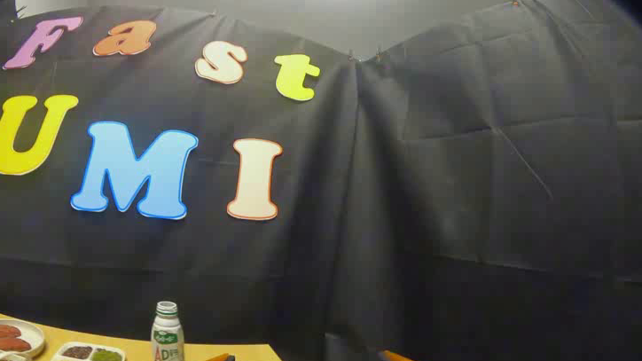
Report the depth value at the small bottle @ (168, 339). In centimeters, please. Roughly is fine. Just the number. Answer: 35
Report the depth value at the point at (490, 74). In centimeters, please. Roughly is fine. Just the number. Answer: 71
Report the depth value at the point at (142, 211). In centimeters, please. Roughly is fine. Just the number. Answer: 69
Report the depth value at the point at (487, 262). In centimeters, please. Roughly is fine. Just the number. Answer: 57
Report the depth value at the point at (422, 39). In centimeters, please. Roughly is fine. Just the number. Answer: 99
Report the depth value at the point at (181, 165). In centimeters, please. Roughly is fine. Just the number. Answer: 79
